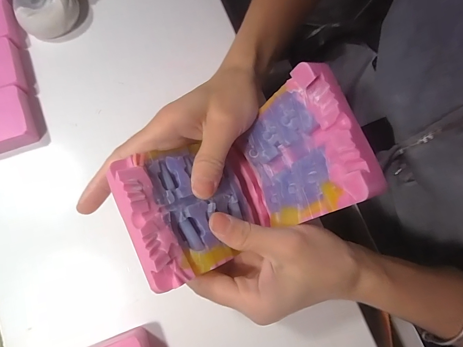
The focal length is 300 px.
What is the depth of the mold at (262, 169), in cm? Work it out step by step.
Edge pixels: (126, 228), (356, 121)
Actual size ~ 15.9 cm
Size in the image = sqrt((356 - 126)**2 + (228 - 121)**2) = 254 px
Depth = focal length * actual size / size in the image = 300 * 15.9 / 254 = 18.8 cm
